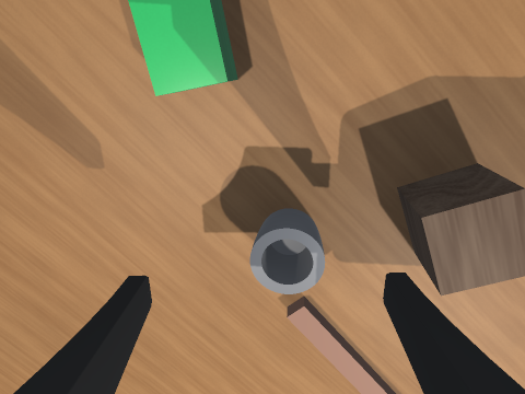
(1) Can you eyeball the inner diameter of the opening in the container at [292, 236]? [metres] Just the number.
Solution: 0.021
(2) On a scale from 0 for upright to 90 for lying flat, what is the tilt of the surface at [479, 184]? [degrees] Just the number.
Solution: 0
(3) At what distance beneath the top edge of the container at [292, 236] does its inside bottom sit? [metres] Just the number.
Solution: 0.023
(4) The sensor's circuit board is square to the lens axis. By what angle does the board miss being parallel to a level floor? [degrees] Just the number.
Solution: 21
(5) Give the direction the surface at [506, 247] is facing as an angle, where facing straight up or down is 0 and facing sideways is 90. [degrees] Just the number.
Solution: 0
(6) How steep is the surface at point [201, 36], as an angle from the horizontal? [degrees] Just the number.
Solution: 0
